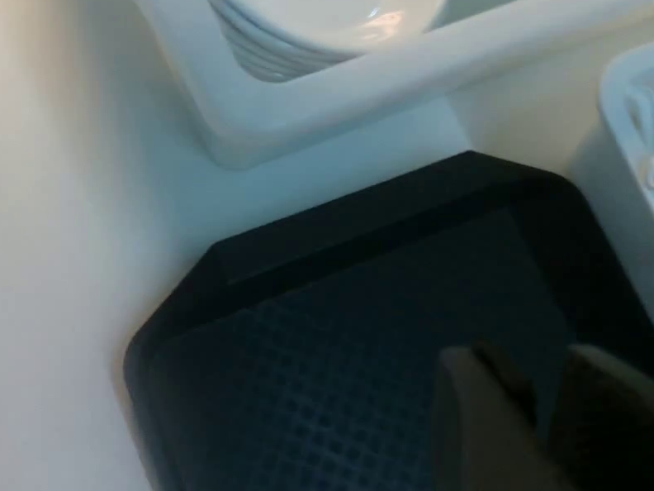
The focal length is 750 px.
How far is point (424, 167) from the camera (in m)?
0.436
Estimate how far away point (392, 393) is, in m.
0.401
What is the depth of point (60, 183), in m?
0.416
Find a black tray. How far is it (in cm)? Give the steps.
Pixel: (282, 353)
Opposite edges: (142, 431), (616, 259)
Size in the image = sqrt((616 - 142)^2 + (431 - 259)^2) = 504 px
Real size ≈ 28.6 cm
Depth = focal length * real size / size in the image = 750 * 28.6 / 504 = 42.6 cm
